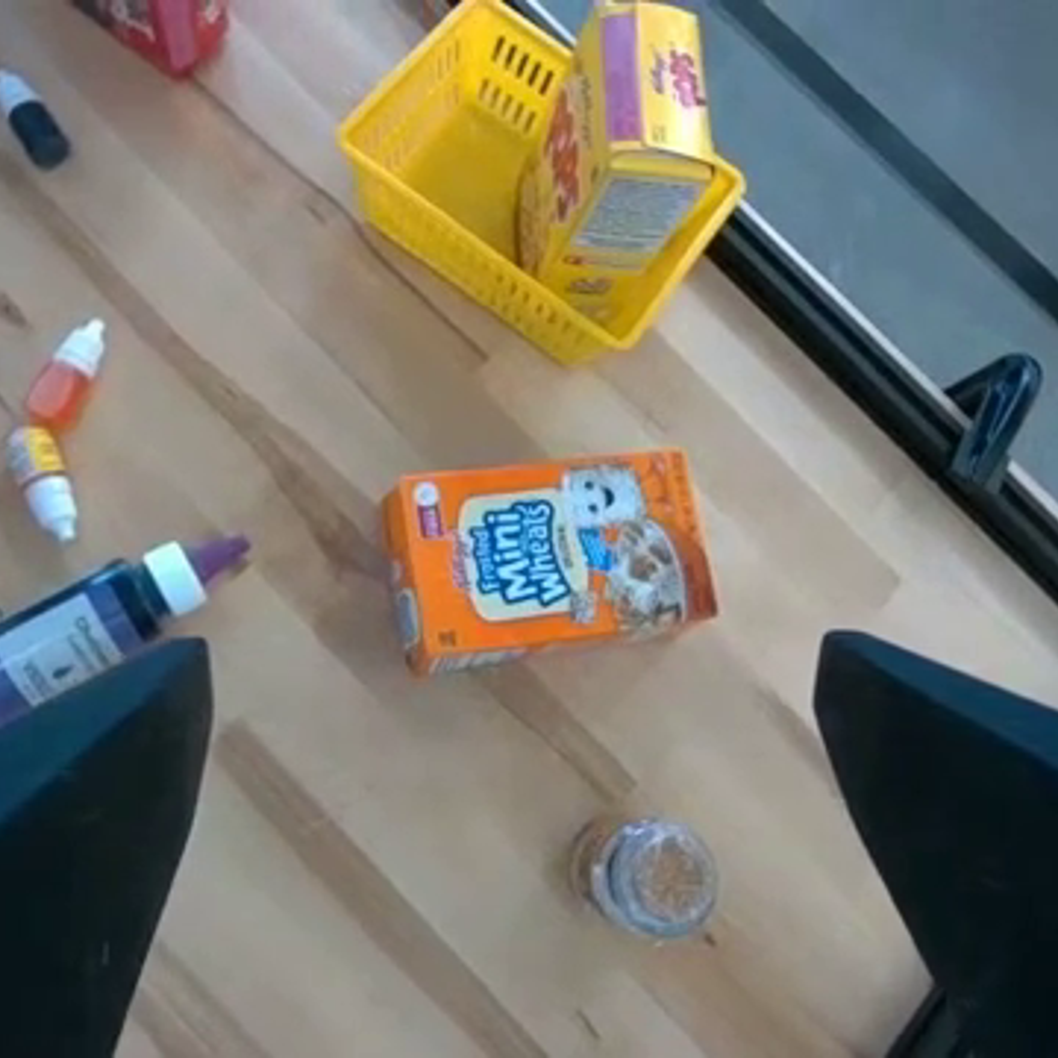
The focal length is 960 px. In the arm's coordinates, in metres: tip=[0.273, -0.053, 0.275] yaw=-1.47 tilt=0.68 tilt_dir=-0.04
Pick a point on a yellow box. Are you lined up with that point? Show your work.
Yellow box: pixel (618, 174)
Going straight down, the gripper lands at: (392, 783)
Gap right in the image ≈ 0.068 m
Gap up in the image ≈ 0.205 m
Image right, in the arm's axes = (cos(yaw), sin(yaw)) = (cos(-1.47), sin(-1.47)) = (0.101, -0.995)
Image up, in the arm's axes = (-sin(yaw), cos(yaw)) = (0.995, 0.101)
Move = gap right · image right + gap up · image up = 0.068 · (0.101, -0.995) + 0.205 · (0.995, 0.101) = (0.211, -0.047) m
New position = tip + move = (0.273, -0.053) + (0.211, -0.047) = (0.484, -0.100) m
Length of the move = √(0.211² + (-0.047)²) = 0.216 m
Lined up (within 0.02 m)? 0.216 ≥ 0.02, so no
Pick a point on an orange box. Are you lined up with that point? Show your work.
Orange box: pixel (548, 553)
Going straight down, the gripper lands at: (392, 783)
Gap right in the image ≈ 0.056 m
Gap up in the image ≈ 0.086 m
Image right, in the arm's axes = (cos(yaw), sin(yaw)) = (cos(-1.47), sin(-1.47)) = (0.101, -0.995)
Image up, in the arm's axes = (-sin(yaw), cos(yaw)) = (0.995, 0.101)
Move = gap right · image right + gap up · image up = 0.056 · (0.101, -0.995) + 0.086 · (0.995, 0.101) = (0.091, -0.047) m
New position = tip + move = (0.273, -0.053) + (0.091, -0.047) = (0.364, -0.100) m
Length of the move = √(0.091² + (-0.047)²) = 0.102 m
Lined up (within 0.02 m)? 0.102 ≥ 0.02, so no
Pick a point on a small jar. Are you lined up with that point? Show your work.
Small jar: pixel (645, 877)
Going straight down, the gripper lands at: (392, 783)
Gap right in the image ≈ 0.086 m
Gap up in the image ≈ -0.033 m
Image right, in the arm's axes = (cos(yaw), sin(yaw)) = (cos(-1.47), sin(-1.47)) = (0.101, -0.995)
Image up, in the arm's axes = (-sin(yaw), cos(yaw)) = (0.995, 0.101)
Move = gap right · image right + gap up · image up = 0.086 · (0.101, -0.995) + (-0.033) · (0.995, 0.101) = (-0.024, -0.089) m
New position = tip + move = (0.273, -0.053) + (-0.024, -0.089) = (0.249, -0.142) m
Length of the move = √((-0.024)² + (-0.089)²) = 0.092 m
Lined up (within 0.02 m)? 0.092 ≥ 0.02, so no
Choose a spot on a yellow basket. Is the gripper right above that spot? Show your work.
Yellow basket: pixel (442, 133)
Going straight down, the gripper lands at: (392, 783)
Gap right in the image ≈ 0.015 m
Gap up in the image ≈ 0.305 m
Image right, in the arm's axes = (cos(yaw), sin(yaw)) = (cos(-1.47), sin(-1.47)) = (0.101, -0.995)
Image up, in the arm's axes = (-sin(yaw), cos(yaw)) = (0.995, 0.101)
Move = gap right · image right + gap up · image up = 0.015 · (0.101, -0.995) + 0.305 · (0.995, 0.101) = (0.305, 0.016) m
New position = tip + move = (0.273, -0.053) + (0.305, 0.016) = (0.578, -0.037) m
Length of the move = √(0.305² + 0.016²) = 0.305 m
Lined up (within 0.02 m)? 0.305 ≥ 0.02, so no
